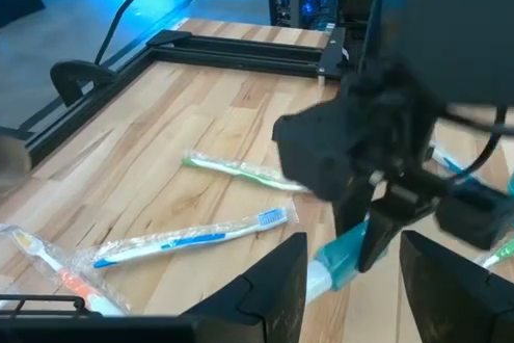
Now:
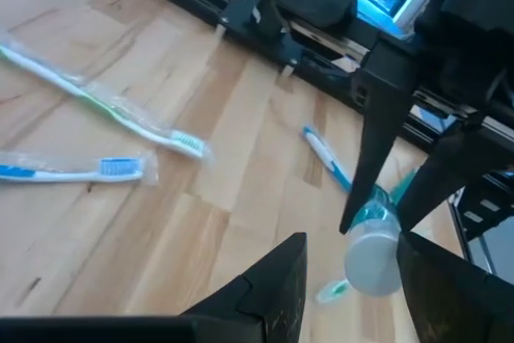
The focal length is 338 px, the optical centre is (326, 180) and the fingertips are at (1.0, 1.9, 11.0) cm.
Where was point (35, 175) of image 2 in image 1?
[226, 235]
